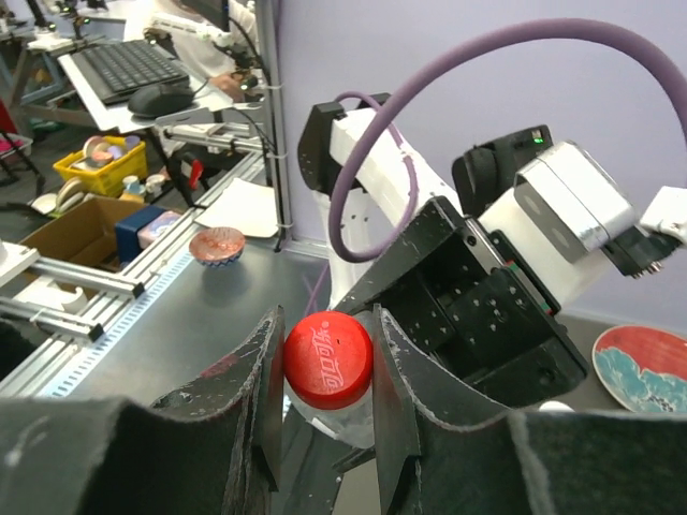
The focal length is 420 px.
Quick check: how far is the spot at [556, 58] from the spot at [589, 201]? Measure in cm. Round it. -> 59 cm
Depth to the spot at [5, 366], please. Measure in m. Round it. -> 0.74 m
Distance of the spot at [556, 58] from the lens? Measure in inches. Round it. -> 25 in
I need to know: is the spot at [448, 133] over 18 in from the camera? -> yes
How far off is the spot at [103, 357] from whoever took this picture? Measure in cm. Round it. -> 74 cm
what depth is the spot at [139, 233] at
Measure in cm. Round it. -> 151 cm
